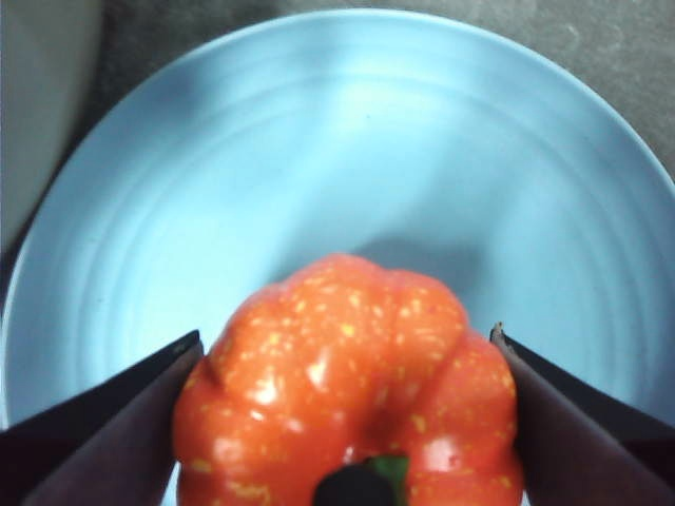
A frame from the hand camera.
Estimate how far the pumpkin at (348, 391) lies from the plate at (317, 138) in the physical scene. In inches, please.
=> 3.7 in
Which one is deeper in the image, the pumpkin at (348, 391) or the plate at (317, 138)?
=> the plate
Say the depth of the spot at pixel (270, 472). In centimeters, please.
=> 8.7 cm
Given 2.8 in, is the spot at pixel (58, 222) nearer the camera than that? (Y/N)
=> N
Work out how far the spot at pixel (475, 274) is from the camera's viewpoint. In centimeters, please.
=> 15.6 cm
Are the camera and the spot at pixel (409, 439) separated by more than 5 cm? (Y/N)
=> Y
